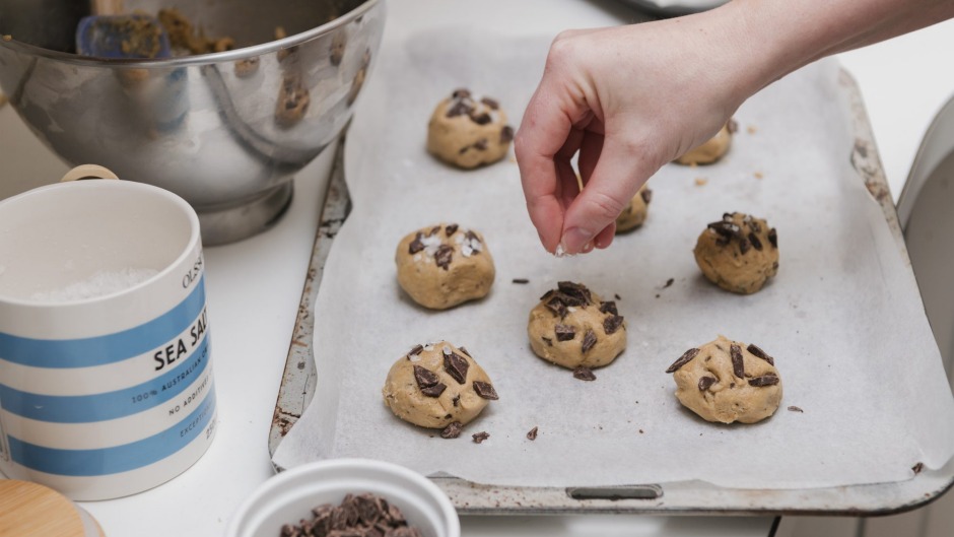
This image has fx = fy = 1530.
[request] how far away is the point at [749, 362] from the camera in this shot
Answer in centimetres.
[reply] 68.8 centimetres.
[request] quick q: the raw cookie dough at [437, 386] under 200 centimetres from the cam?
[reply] Yes.
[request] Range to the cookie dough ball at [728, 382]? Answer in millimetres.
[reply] 672 millimetres.
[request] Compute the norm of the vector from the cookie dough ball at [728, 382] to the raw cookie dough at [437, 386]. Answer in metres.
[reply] 0.128 metres.
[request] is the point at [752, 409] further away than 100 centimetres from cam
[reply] No.
